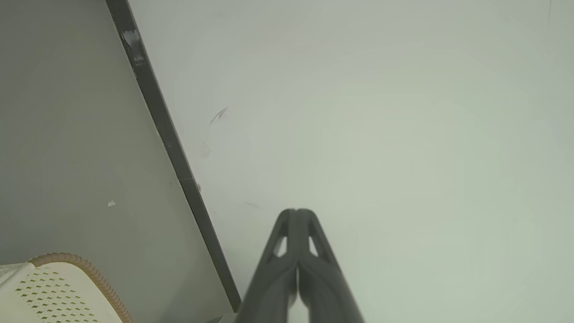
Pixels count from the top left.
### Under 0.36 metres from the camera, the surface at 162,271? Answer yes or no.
no

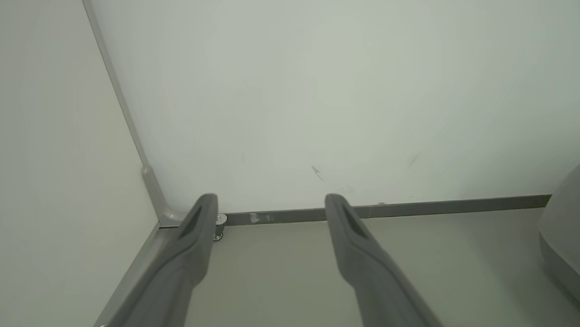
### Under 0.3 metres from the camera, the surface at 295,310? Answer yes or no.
no

